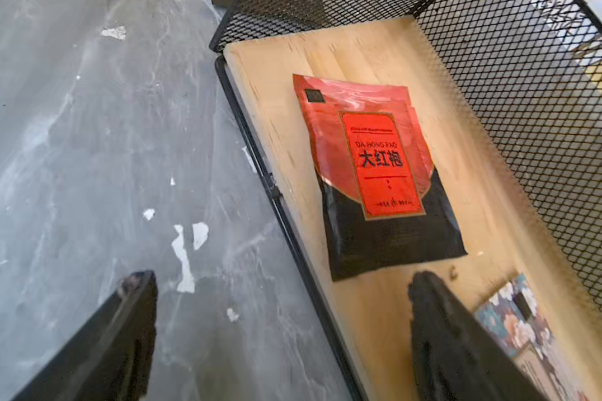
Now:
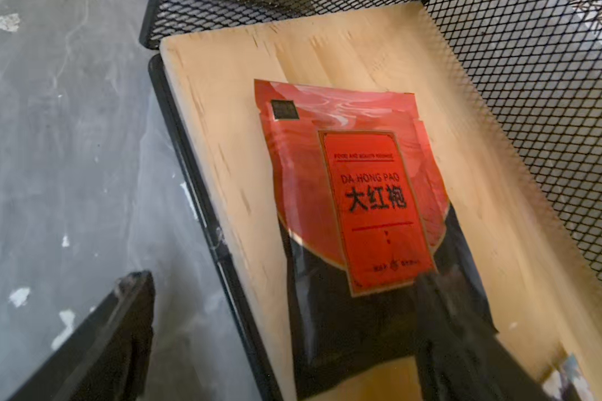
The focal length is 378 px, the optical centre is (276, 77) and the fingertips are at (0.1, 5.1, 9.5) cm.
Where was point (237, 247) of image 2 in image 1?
[287, 187]
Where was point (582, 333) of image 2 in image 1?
[532, 262]
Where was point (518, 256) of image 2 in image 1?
[485, 207]
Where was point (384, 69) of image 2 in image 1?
[385, 68]
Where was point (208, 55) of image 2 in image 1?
[259, 56]
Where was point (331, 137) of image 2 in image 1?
[348, 116]
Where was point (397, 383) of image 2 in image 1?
[396, 281]
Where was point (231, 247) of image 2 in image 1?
[282, 188]
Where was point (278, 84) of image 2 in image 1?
[309, 77]
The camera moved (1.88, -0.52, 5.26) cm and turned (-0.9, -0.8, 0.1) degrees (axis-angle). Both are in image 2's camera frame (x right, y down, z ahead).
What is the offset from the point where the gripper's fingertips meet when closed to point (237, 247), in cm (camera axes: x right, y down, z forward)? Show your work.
In image 1: (287, 187)
Lens distortion: small
Without the rotation = (287, 187) rotated by (0.9, 0.8, -0.1) degrees = (292, 181)
Parallax in y = 181 − 247 = -66 px
Pixels from centre = 181 − 77 = 104 px
Depth = (focal length × move down − pixels from centre × move ahead) ÷ parallax = (378 × (-0.52) − 104 × 5.26) ÷ (-66) = (-196.56 − 547.04) ÷ (-66) = -743.6 ÷ (-66) = 11.3 cm
Right of the camera ≈ -1.2 cm
Down from the camera ≈ 4.8 cm
Offset = (right, down, depth) − fingertips = (-1.2, 4.8, 11.3) − (0.1, 5.1, 9.5) = (-1.3, -0.3, 1.8) cm
Between the fingers? no
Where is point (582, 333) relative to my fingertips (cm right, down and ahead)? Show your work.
In image 1: (532, 262)
Lens distortion: small
Without the rotation = (532, 262) rotated by (0.9, 0.8, -0.1) degrees = (538, 256)
Parallax in y = 256 − 333 = -77 px
Pixels from centre = 256 − 77 = 179 px
Depth = (focal length × move down − pixels from centre × move ahead) ÷ parallax = (378 × (-0.52) − 179 × 5.26) ÷ (-77) = (-196.56 − 941.54) ÷ (-77) = -1138.1 ÷ (-77) = 14.8 cm
Right of the camera ≈ 12.0 cm
Down from the camera ≈ 9.4 cm
Offset = (right, down, depth) − fingertips = (12.0, 9.4, 14.8) − (0.1, 5.1, 9.5) = (11.9, 4.3, 5.3) cm
Between the fingers? no
